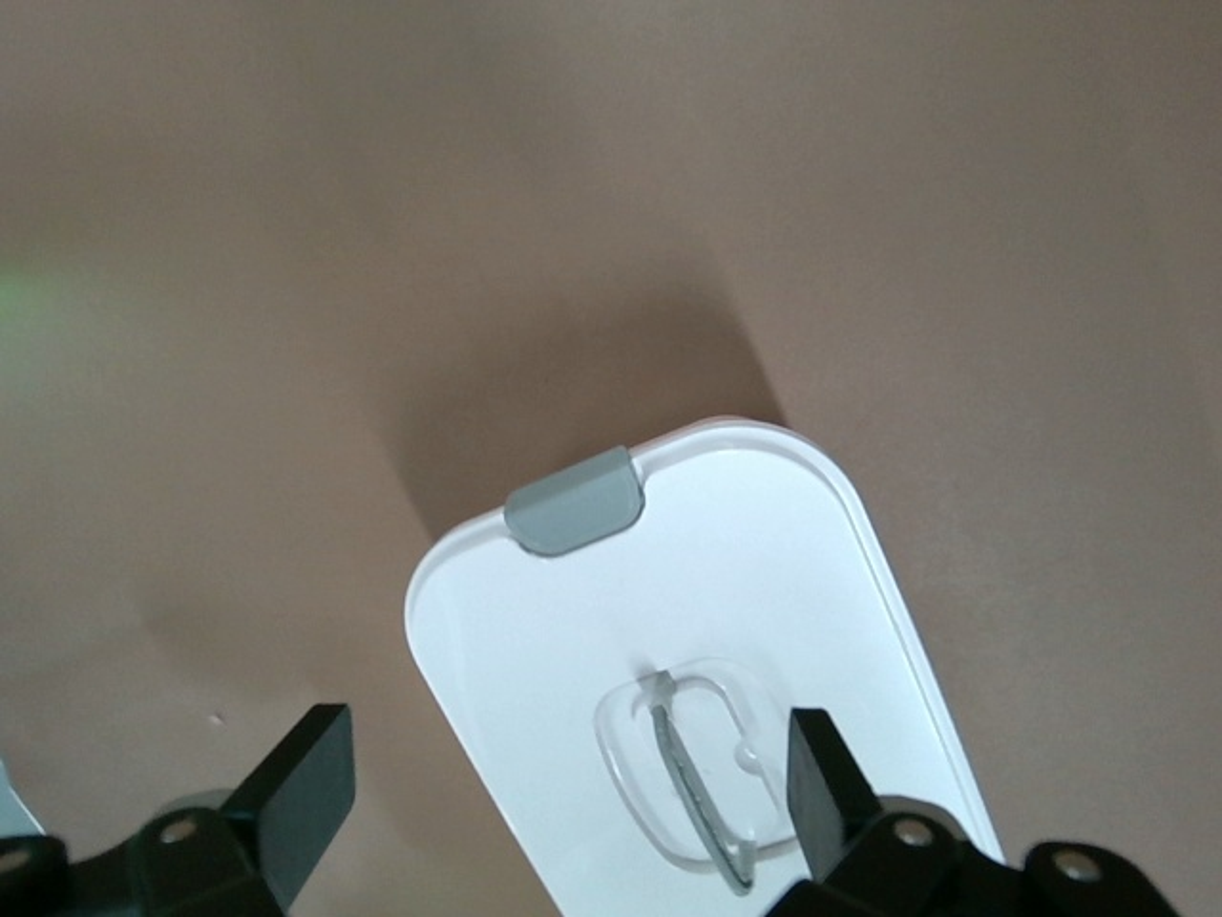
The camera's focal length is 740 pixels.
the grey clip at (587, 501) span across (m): 0.035
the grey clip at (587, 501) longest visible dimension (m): 0.063
